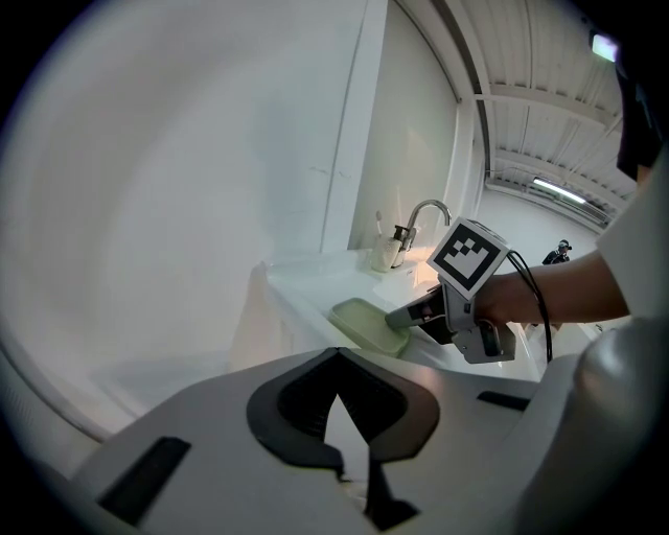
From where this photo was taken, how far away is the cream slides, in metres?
Not visible.
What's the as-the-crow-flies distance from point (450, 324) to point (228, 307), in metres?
0.383
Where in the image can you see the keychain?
Can't see any keychain.
